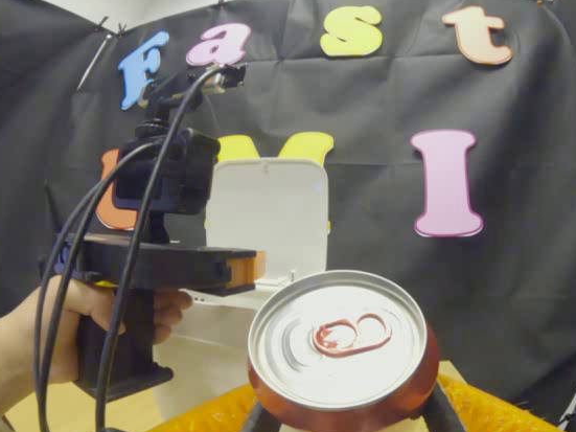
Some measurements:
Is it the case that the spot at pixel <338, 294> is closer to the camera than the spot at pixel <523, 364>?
Yes.
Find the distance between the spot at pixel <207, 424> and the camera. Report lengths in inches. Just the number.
4
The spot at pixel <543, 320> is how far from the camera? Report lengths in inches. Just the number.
24
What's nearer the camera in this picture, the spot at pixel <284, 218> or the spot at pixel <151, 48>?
spot at pixel <284, 218>
